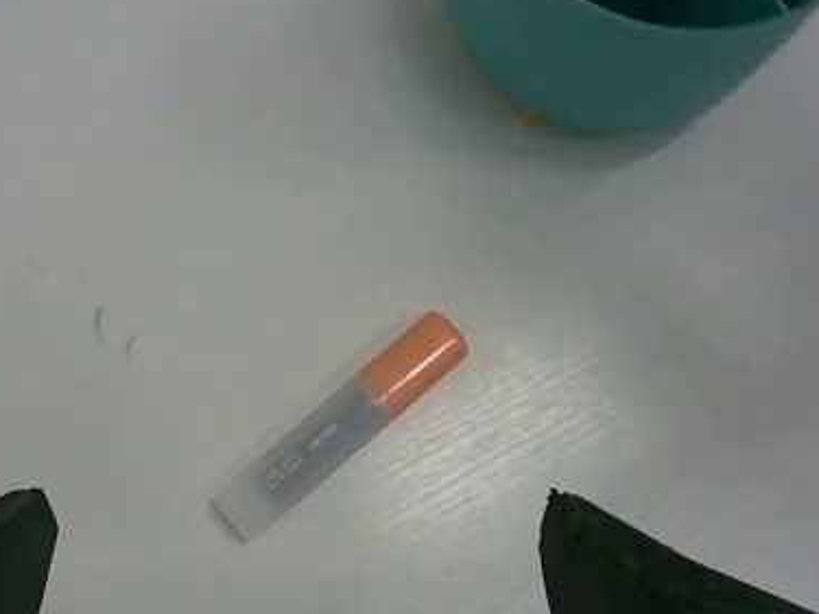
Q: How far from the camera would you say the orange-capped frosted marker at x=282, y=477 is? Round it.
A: 35 cm
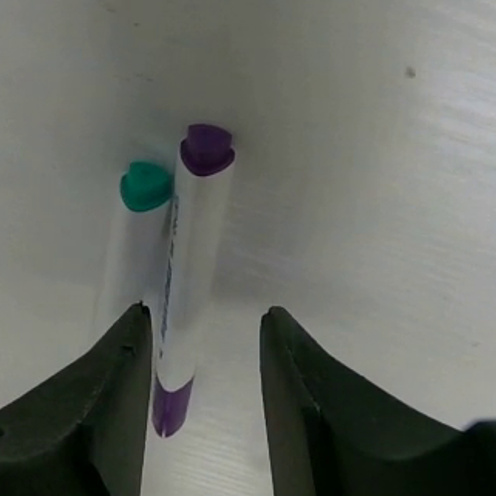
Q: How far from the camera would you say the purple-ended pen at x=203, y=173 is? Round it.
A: 14 cm
